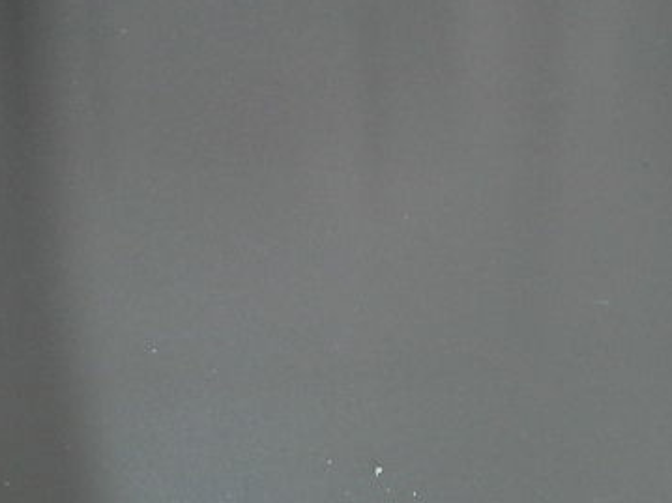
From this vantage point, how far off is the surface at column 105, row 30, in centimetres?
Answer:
Roughly 31.3 centimetres.
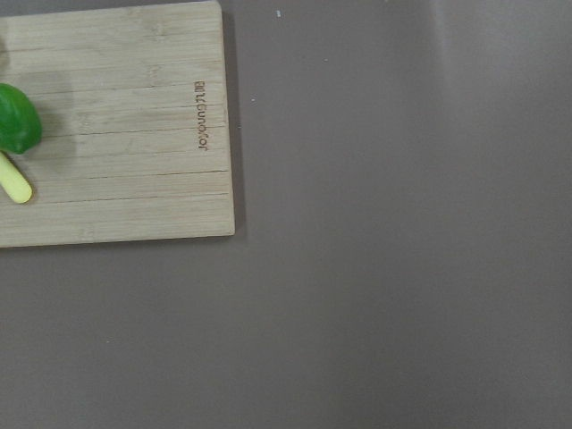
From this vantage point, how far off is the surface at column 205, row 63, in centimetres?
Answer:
Roughly 41.7 centimetres.
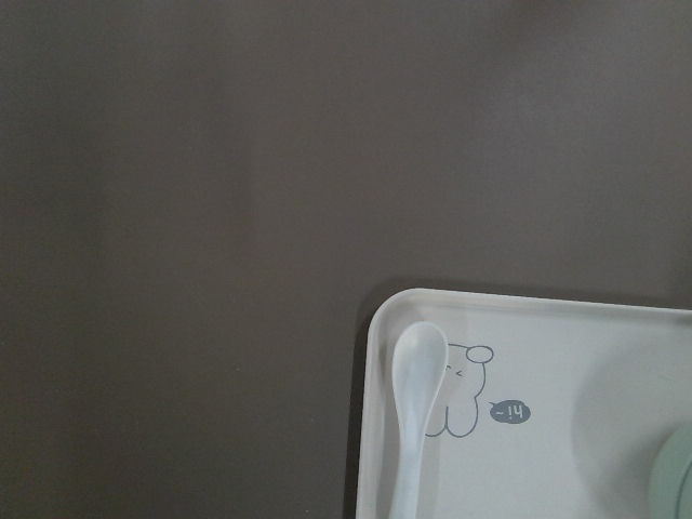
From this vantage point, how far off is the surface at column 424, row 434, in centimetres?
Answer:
Roughly 32.5 centimetres.
